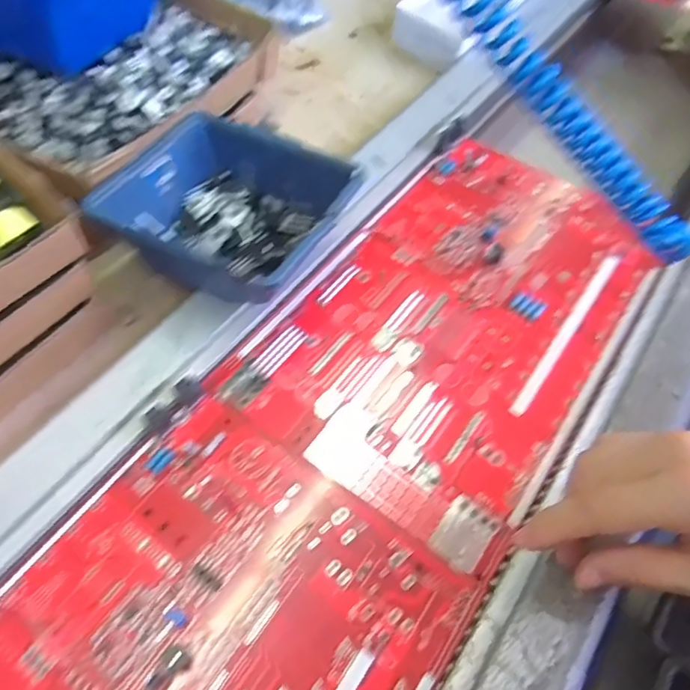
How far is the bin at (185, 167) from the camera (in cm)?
37.6
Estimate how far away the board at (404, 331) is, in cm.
38.4
